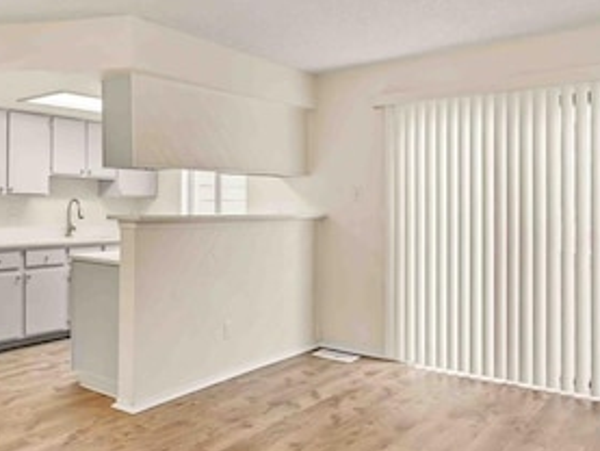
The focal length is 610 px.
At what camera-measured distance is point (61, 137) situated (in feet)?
19.5

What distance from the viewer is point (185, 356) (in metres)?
4.16

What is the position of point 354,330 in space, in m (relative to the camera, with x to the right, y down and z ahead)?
(0.43, 0.95, 5.57)

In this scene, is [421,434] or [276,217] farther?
[276,217]

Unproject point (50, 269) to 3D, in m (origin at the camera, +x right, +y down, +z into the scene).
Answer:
(-2.41, 0.43, 5.50)

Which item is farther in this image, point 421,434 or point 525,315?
point 525,315

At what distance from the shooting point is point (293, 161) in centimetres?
557

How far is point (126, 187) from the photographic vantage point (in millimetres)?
3978

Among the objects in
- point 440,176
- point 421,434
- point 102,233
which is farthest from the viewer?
point 102,233

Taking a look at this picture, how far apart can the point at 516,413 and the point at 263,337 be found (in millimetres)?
1905

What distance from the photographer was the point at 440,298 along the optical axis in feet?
16.8

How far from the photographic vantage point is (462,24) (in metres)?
4.38

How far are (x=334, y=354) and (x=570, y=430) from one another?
2045 mm

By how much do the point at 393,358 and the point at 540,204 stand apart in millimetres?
1648

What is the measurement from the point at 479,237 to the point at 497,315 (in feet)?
1.95

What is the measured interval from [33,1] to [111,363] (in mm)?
2340

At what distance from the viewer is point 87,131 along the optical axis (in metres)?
6.27

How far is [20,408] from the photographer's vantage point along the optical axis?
141 inches

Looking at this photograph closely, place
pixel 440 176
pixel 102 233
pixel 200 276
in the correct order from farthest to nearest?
pixel 102 233 → pixel 440 176 → pixel 200 276

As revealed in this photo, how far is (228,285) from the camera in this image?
4.63 m

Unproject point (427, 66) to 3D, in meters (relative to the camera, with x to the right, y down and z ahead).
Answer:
(0.94, -1.23, 5.17)

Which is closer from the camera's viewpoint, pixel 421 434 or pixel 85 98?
pixel 421 434

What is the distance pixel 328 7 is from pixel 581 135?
1.97 m
